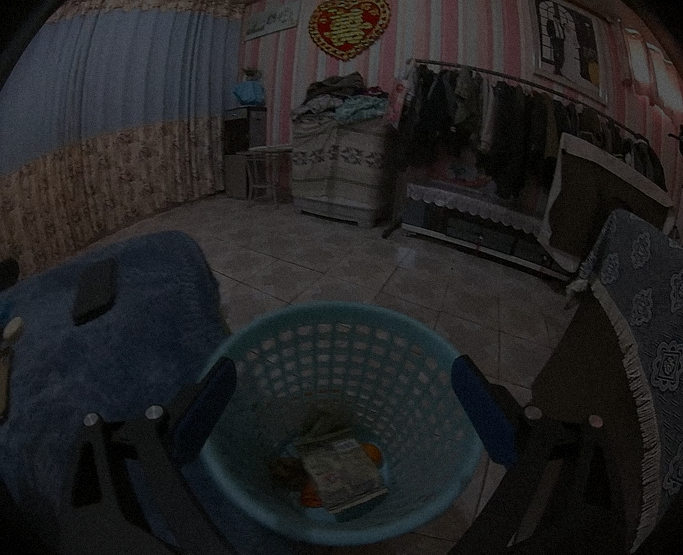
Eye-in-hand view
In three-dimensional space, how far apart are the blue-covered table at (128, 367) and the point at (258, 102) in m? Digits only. 2.91
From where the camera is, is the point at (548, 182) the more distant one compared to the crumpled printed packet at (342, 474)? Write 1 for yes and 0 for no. 1
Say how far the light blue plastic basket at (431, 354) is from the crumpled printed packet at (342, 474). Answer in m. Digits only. 0.20
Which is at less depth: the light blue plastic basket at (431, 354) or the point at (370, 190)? light blue plastic basket at (431, 354)
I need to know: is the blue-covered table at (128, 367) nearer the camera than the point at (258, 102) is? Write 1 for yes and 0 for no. 1
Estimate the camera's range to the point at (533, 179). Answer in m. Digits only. 1.48
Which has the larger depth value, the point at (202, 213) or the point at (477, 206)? point at (202, 213)
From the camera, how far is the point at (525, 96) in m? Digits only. 1.05
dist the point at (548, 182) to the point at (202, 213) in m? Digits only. 2.96
